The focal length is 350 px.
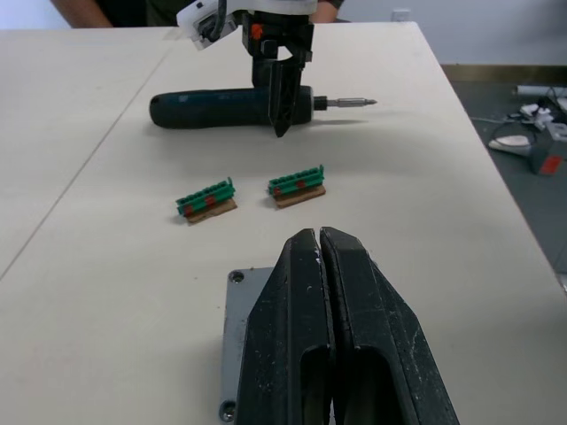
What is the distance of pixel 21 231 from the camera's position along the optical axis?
10.11 inches

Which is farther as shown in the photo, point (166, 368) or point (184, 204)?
point (184, 204)

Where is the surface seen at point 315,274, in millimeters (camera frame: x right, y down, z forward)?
(6, 12, 69)

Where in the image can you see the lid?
(232,328)

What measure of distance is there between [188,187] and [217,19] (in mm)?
127

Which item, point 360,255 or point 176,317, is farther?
point 176,317

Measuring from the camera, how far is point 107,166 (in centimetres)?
30.6

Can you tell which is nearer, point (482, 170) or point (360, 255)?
point (360, 255)

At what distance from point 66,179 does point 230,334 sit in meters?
0.243

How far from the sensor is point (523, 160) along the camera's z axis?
1.065m

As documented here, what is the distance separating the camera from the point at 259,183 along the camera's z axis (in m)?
0.280

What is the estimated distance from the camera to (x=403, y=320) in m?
0.061

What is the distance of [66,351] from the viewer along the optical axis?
188 millimetres

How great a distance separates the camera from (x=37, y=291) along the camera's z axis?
8.58 inches

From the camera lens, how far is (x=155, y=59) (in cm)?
46.7

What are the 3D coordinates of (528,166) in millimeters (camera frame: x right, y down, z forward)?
(748, -140, 1046)

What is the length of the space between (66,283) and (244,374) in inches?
8.40

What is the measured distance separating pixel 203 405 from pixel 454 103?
13.49 inches
